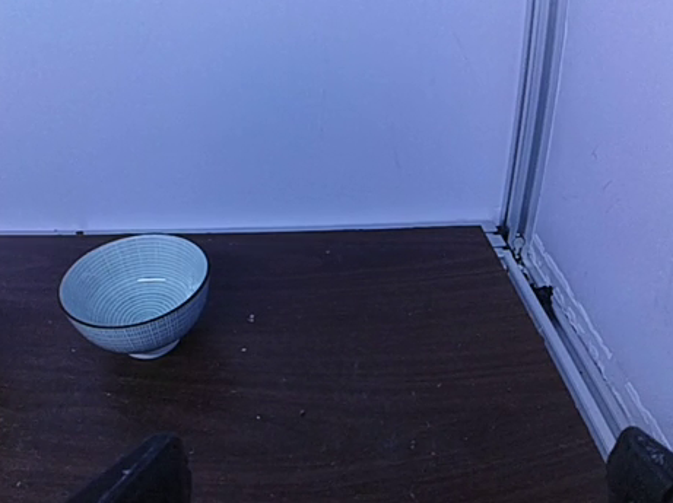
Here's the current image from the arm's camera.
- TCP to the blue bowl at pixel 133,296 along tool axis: 0.219 metres
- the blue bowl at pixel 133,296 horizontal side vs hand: left
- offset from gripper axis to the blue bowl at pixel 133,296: 0.197 metres to the left, 0.115 metres down
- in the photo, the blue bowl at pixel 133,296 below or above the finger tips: above
